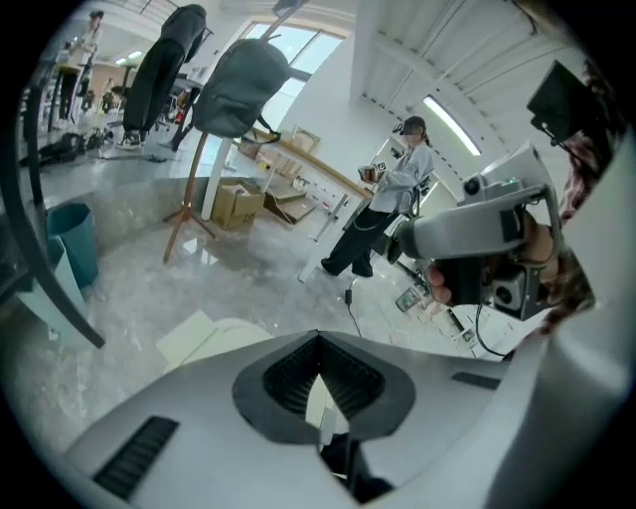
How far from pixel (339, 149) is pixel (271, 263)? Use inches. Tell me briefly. roughly 133.1 inches
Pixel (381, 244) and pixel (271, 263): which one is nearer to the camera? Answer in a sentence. The nearer one is pixel (271, 263).
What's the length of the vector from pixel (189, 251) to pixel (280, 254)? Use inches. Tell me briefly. Somewhere around 27.7 inches.
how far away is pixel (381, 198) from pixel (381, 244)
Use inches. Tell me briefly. Somewhere around 103.7 inches.
